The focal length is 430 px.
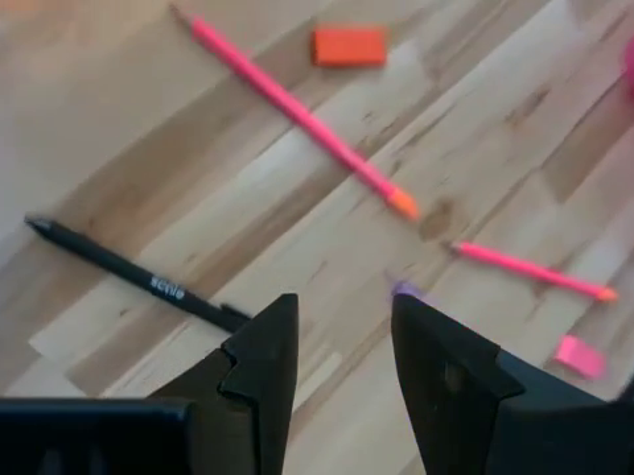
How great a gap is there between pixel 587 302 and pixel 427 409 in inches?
13.45

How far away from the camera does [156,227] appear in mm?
224

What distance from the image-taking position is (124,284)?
21.9 centimetres

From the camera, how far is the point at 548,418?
0.163 feet

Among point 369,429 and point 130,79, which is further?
point 369,429

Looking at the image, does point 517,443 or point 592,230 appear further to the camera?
point 592,230

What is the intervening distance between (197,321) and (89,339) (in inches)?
2.12

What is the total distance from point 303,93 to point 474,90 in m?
0.13

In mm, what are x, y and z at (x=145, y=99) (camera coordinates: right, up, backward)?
(-88, 71, -219)

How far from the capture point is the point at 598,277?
361mm

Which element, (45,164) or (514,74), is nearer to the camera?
(45,164)

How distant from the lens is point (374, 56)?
0.26 metres

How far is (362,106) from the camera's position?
26.7 cm

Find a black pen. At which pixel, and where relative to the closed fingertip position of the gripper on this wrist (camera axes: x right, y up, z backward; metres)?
[132,269], offset (-0.103, 0.004, -0.106)

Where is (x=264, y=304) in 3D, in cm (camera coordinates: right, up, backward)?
(-3.0, -3.9, -24.9)

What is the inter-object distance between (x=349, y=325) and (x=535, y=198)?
0.588 feet

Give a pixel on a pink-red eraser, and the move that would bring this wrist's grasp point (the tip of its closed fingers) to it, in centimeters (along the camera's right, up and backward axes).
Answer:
(349, 48), offset (1.0, 13.3, -14.6)

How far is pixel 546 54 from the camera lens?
0.33 meters

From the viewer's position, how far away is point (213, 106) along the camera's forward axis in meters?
0.23
